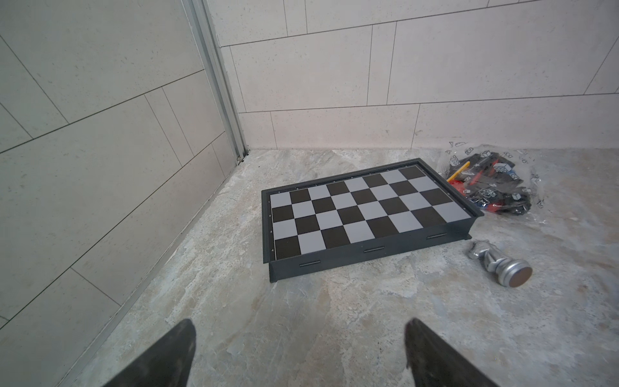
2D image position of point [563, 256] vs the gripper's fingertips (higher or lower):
higher
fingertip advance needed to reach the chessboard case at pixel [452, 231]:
14.7 cm
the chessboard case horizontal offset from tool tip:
18.1 cm right
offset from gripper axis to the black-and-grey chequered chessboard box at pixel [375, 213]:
9.6 cm right, 3.8 cm down
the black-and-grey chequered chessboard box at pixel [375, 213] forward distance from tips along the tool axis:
17.0 cm
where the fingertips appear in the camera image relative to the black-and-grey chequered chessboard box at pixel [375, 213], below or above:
below
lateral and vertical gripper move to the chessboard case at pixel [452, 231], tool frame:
18.1 cm right, 4.9 cm down
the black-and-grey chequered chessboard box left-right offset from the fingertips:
9.6 cm right
